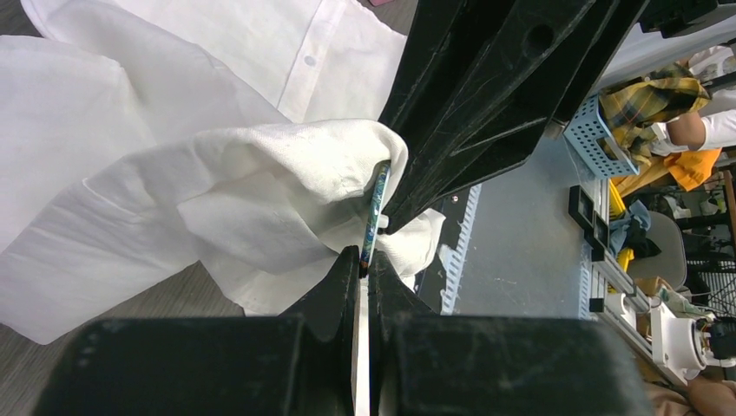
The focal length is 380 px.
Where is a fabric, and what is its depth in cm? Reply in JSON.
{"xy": [645, 103], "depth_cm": 76.2}
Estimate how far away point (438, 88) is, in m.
0.143
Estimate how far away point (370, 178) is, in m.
0.136
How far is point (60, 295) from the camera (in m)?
0.199
